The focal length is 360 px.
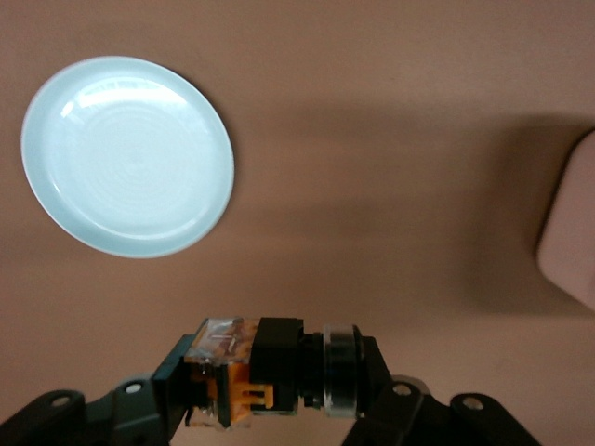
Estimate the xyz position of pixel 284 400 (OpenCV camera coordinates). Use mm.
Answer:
(-6, 61, 127)

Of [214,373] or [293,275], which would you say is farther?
[293,275]

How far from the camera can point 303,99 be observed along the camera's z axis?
354mm

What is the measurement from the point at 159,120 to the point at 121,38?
0.074m

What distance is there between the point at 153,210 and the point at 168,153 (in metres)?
0.060

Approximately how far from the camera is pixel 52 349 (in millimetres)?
401

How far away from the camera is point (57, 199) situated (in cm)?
34.2

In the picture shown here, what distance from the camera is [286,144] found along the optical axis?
1.199 feet

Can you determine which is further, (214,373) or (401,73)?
(401,73)

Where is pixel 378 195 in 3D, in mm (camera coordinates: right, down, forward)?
(86, -35, 397)

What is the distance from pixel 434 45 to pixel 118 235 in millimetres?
369

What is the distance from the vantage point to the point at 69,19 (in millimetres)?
306

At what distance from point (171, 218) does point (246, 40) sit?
18.7 cm

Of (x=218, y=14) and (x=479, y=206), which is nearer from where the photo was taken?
(x=218, y=14)

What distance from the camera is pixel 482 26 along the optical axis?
35.5 centimetres

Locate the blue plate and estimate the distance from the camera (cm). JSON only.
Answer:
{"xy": [127, 155], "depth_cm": 34.3}

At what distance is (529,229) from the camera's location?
43.8 cm

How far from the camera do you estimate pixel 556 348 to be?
50.9 cm

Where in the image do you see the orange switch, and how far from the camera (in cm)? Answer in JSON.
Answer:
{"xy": [270, 367], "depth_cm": 12.7}
